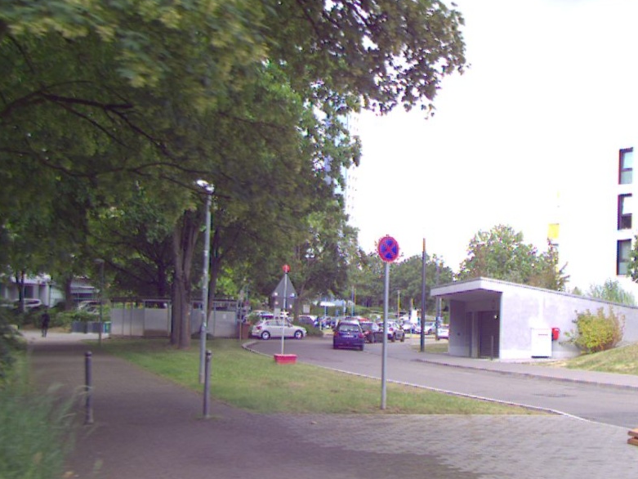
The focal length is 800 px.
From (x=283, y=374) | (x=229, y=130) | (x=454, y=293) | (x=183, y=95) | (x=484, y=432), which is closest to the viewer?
(x=183, y=95)

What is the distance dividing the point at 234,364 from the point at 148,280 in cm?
3295

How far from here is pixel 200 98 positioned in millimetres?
5327

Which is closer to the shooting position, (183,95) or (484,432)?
(183,95)

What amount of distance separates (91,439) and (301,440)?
2324 millimetres

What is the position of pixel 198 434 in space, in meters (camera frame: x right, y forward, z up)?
(-1.42, 9.37, -2.21)

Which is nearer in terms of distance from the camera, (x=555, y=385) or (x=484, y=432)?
(x=484, y=432)

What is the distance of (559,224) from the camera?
178 ft

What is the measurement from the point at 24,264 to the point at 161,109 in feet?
9.00

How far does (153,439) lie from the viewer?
9.03m

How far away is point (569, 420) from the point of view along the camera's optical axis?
38.9 feet

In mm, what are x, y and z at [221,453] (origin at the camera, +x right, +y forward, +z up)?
(-1002, 8216, -2126)

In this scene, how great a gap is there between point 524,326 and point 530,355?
3506mm

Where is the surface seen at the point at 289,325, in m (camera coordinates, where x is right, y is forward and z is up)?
(-2.13, 59.82, -6.20)

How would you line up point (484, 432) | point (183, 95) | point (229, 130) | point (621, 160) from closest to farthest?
point (183, 95), point (484, 432), point (229, 130), point (621, 160)

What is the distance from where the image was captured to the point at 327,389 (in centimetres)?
1544

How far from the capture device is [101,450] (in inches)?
323

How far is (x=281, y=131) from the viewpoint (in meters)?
9.78

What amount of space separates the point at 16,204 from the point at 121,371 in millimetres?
8399

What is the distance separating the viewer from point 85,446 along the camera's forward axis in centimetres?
853

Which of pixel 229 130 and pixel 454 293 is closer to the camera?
pixel 229 130

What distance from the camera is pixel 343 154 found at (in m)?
32.7

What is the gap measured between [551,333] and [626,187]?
847 inches
